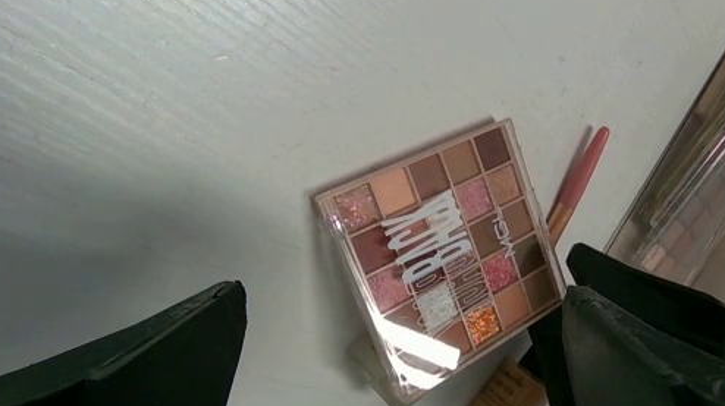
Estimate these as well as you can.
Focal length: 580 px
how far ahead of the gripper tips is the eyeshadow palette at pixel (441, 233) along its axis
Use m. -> 0.088
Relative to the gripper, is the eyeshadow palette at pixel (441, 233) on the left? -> No.
